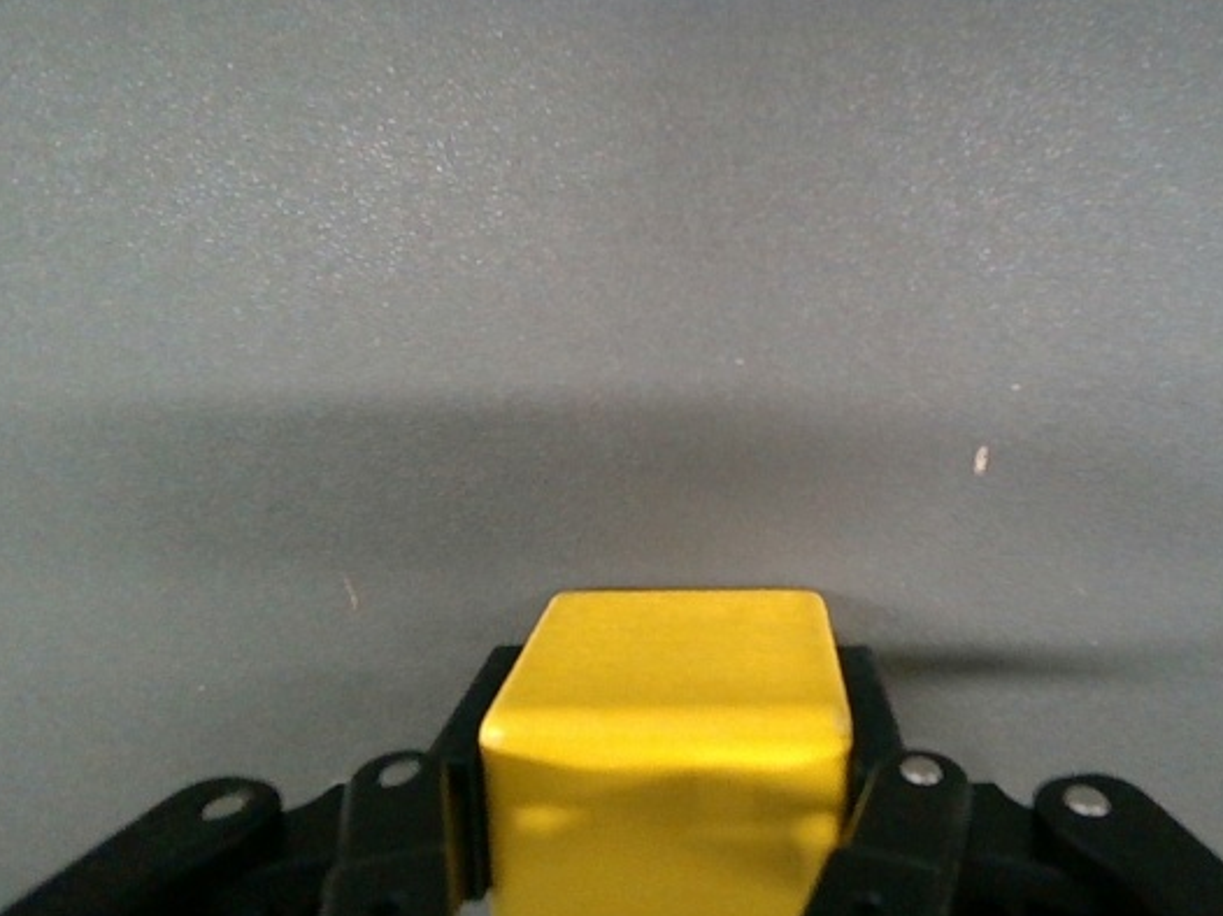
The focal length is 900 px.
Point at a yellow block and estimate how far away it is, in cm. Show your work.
Location: (663, 756)
Opposite edges: (482, 764), (849, 764)
Size in pixels = 849 − 482 = 367 px
Real size ≈ 4.9 cm
Depth = focal length × real size ÷ size in pixels = 900 × 4.9 ÷ 367 = 12.0 cm
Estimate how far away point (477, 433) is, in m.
0.164
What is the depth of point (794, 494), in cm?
16.3
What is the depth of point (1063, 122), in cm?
15.4
